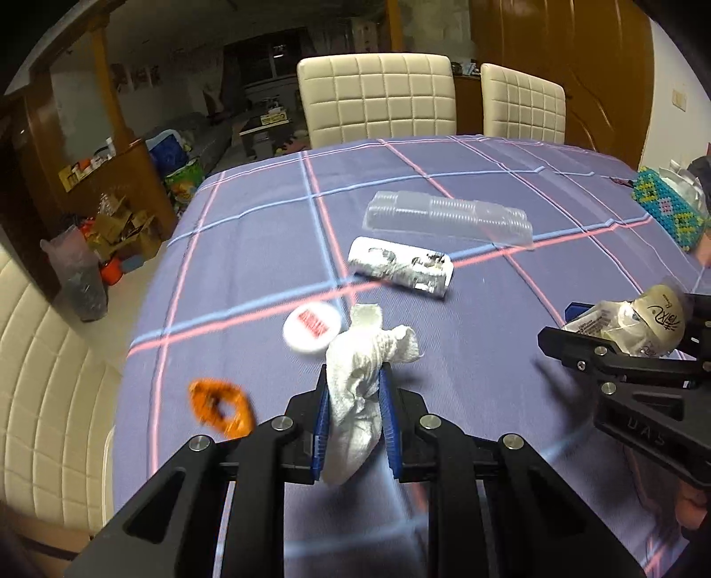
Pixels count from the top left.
the silver foil wrapper is the destination; in depth from the camera, the crumpled white tissue goes farther
compared to the crumpled white tissue, the orange scrap is more to the left in this shot.
The side of the image the orange scrap must move toward to reach the silver foil wrapper is the right.
Considering only the image's vertical axis, the way the crumpled white tissue lies from the silver foil wrapper is down.
